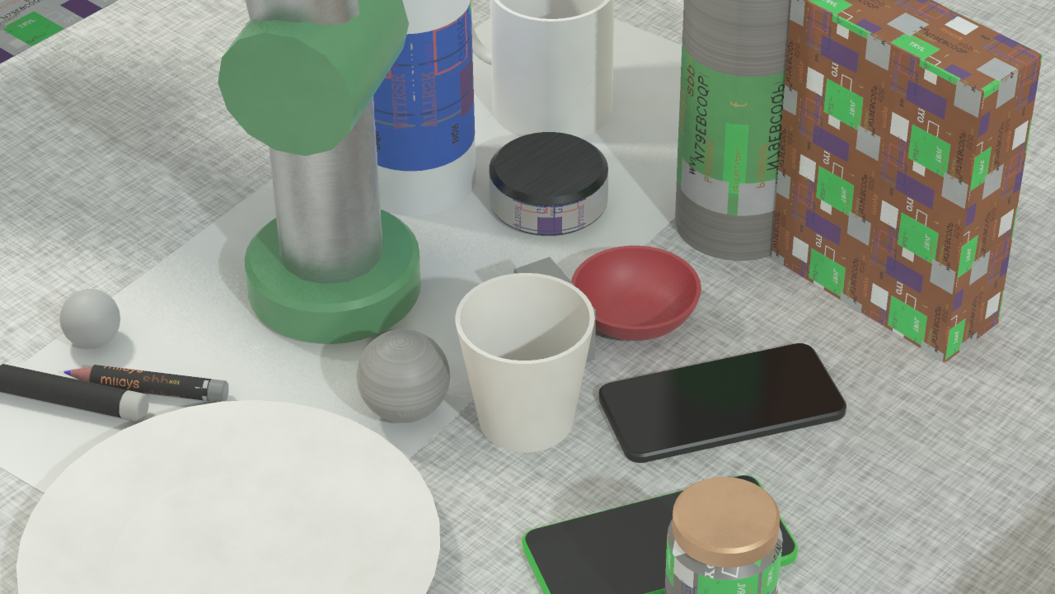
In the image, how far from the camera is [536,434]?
1429 millimetres

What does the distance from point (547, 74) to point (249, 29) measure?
1.054ft

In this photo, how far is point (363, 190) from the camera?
1.481 metres

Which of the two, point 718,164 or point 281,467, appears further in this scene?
point 718,164

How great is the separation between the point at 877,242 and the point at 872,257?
1.4cm

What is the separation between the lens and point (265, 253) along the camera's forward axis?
154.0 cm

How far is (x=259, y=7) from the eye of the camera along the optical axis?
138.8cm

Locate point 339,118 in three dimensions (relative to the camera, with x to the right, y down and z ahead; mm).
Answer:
(-116, -110, 1400)

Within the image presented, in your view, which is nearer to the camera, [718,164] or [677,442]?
[677,442]

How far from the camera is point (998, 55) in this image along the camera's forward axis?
138.9 centimetres

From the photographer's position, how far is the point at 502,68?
167.4cm

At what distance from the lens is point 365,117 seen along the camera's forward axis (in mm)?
1451

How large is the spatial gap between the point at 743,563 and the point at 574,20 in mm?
530

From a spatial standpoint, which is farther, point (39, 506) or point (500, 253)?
point (500, 253)

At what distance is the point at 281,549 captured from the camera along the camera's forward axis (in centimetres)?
137.2

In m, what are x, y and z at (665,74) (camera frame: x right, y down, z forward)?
(0.107, -0.172, 1.759)

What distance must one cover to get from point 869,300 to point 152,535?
19.73 inches
